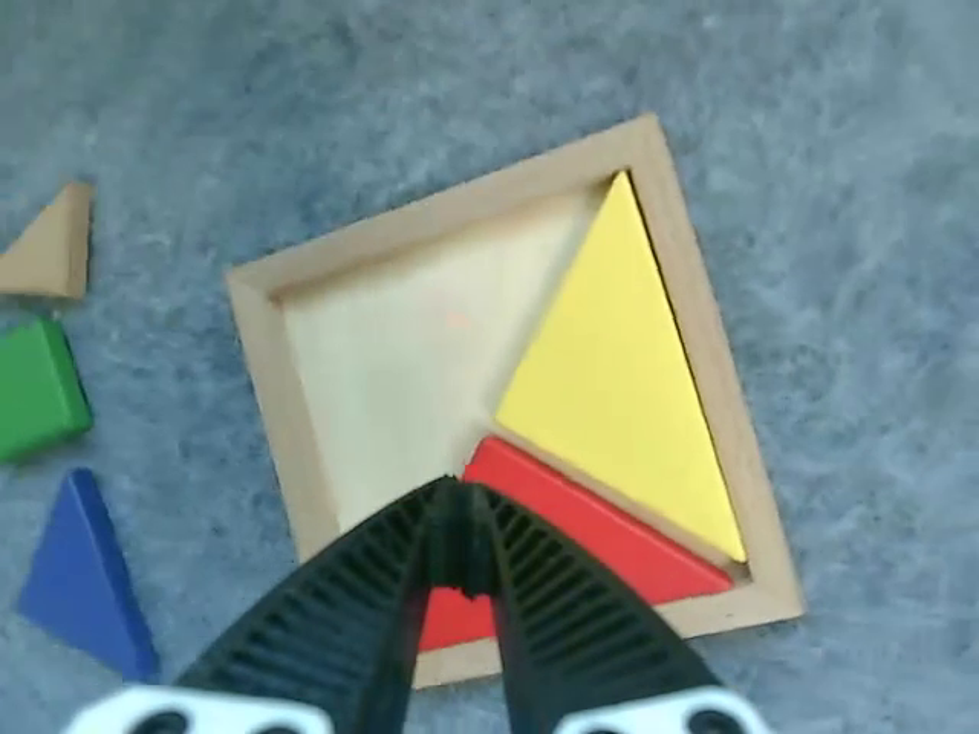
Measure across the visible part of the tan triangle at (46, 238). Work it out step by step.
True size: about 2.0 cm
Endpoints: (18, 237), (90, 241)
Apparent size = sqrt((90 - 18)^2 + (241 - 237)^2) = 72 px
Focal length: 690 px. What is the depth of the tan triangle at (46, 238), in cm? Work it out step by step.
Distance = focal length * true size / apparent size = 690 * 2.0 / 72 = 19.2 cm
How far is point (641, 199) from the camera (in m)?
0.166
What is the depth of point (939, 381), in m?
0.159
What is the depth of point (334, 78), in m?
0.192
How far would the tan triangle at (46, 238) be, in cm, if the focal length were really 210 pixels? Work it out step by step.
Distance = focal length * true size / apparent size = 210 * 2.0 / 72 = 5.8 cm
